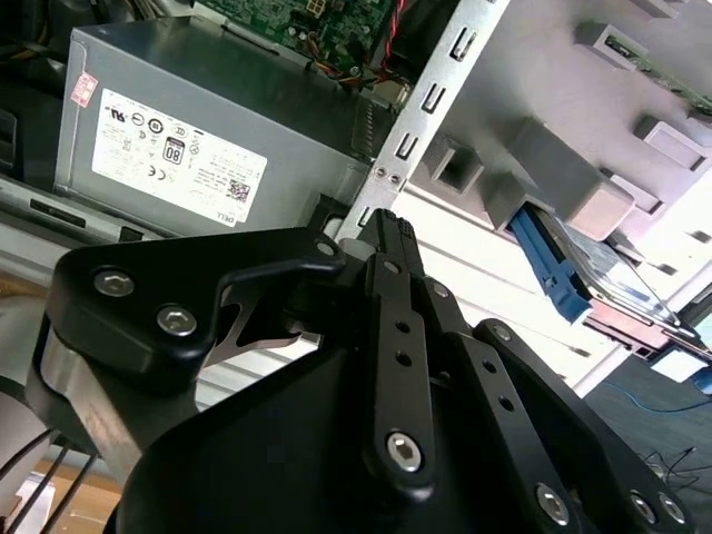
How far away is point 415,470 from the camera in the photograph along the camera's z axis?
0.207 feet

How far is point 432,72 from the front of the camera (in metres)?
0.170

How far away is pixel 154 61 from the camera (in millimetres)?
189

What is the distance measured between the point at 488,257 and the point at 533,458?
14.03 inches

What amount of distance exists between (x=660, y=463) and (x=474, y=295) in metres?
2.028

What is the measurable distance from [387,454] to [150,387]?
4.0cm

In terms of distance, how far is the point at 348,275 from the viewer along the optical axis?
0.385 ft

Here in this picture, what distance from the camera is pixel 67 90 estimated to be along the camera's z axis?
19.3 centimetres

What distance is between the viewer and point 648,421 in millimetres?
1718

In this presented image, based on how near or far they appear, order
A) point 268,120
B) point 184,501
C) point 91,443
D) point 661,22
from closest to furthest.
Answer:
point 184,501, point 91,443, point 268,120, point 661,22

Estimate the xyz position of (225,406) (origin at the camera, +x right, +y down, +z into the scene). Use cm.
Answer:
(-2.0, 2.2, 6.9)

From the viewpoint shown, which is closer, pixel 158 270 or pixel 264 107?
pixel 158 270

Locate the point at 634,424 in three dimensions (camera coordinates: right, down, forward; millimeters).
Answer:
(1114, 637, 1733)

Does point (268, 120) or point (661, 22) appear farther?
point (661, 22)

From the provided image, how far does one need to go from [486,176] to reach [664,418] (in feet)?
6.141

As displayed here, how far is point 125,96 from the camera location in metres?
0.194

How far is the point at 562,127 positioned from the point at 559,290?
15.2 centimetres

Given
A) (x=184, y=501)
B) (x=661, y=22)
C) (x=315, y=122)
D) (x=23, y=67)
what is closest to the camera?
(x=184, y=501)

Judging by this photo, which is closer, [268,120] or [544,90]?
[268,120]

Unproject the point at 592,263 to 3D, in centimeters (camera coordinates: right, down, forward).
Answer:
(15.8, -0.1, 29.1)

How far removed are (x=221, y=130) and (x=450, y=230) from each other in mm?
249

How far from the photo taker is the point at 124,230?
220 mm

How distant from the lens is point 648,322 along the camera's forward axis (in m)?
0.254
